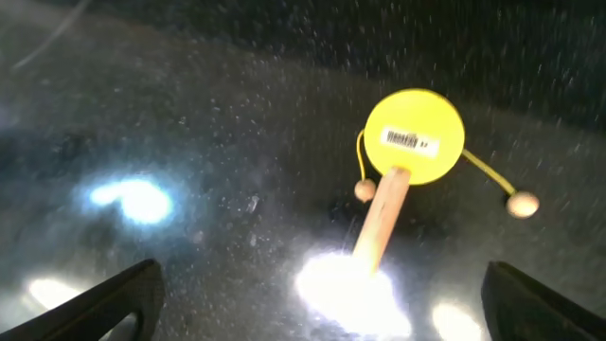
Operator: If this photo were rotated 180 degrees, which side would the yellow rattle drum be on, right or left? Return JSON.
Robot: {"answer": "left"}
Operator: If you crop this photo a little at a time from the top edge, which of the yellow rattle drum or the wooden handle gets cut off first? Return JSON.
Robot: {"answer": "the yellow rattle drum"}
